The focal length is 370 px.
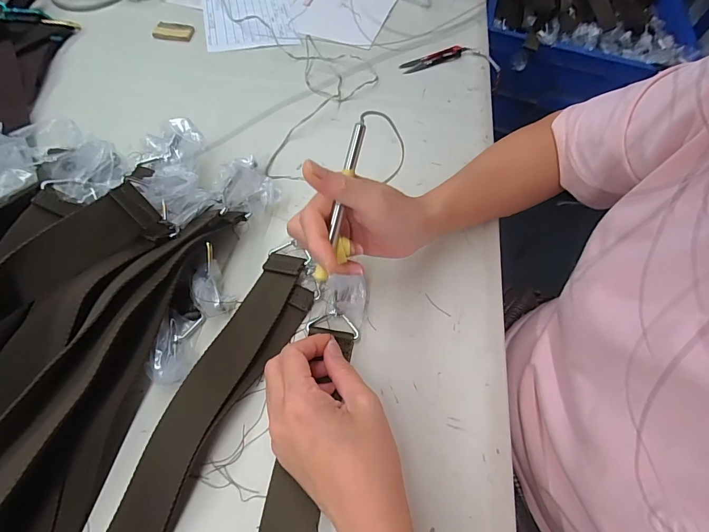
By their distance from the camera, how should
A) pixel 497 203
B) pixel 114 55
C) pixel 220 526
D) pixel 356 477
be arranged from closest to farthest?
1. pixel 356 477
2. pixel 220 526
3. pixel 497 203
4. pixel 114 55

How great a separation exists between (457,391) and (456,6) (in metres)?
0.697

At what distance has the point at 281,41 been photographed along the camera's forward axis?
22.93 inches

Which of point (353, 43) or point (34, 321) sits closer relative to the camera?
point (34, 321)

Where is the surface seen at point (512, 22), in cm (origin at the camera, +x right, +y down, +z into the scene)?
(52.8, -81.2, 124.7)

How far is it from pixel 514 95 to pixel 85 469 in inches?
53.20

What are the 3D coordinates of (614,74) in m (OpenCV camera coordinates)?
(0.789, -0.580, 1.131)

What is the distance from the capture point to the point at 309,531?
0.251 metres

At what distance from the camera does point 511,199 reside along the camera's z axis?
15.06 inches

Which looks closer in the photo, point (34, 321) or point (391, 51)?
point (34, 321)

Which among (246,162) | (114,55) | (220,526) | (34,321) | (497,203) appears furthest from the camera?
(114,55)

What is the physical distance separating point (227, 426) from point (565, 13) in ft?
4.674

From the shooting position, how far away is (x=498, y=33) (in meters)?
1.127

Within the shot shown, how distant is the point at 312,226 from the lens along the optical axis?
10.45 inches

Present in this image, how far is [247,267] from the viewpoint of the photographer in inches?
14.67

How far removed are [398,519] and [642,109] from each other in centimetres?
34.9

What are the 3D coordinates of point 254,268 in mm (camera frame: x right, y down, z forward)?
(-101, 2, 374)

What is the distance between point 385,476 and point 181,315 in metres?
0.217

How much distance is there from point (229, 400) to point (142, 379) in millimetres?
82

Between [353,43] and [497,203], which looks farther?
[353,43]

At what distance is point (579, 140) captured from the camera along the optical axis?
349 mm

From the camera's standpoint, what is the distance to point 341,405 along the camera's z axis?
252 millimetres

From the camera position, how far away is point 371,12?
2.166 feet
